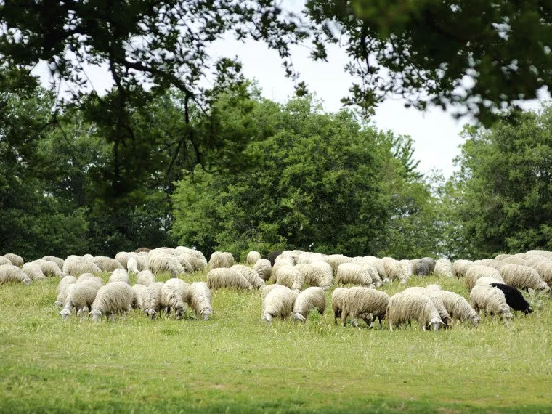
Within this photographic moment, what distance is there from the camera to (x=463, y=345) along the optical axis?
1659 cm

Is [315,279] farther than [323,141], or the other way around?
[323,141]

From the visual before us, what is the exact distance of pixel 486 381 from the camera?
41.4ft

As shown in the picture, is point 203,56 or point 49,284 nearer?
point 203,56

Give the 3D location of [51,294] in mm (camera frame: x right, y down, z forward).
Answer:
(-7696, 2996, 24091)

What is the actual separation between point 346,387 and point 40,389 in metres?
4.79

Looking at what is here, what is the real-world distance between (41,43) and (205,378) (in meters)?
5.91

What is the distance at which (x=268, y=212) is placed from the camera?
48749 mm

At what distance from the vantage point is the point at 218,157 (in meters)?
11.2

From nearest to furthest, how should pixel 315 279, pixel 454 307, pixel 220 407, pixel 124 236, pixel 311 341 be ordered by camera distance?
pixel 220 407 → pixel 311 341 → pixel 454 307 → pixel 315 279 → pixel 124 236

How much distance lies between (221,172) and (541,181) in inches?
1806

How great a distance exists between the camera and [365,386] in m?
11.7

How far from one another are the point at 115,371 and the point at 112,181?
3.51 meters

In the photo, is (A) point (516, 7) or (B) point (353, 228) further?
(B) point (353, 228)

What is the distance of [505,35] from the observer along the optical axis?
5.71 metres

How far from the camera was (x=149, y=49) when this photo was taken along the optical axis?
10.9 m

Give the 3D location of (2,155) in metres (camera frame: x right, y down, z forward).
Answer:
(-4.48, -0.85, 11.55)

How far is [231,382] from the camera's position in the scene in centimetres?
1160

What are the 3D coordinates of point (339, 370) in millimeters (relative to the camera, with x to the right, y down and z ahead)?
(1190, 3056, 13268)

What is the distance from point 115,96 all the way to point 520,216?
4602 centimetres

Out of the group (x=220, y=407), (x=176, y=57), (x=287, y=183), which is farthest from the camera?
(x=287, y=183)

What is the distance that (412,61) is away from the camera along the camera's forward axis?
7.79 metres

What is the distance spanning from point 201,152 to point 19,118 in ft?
10.3
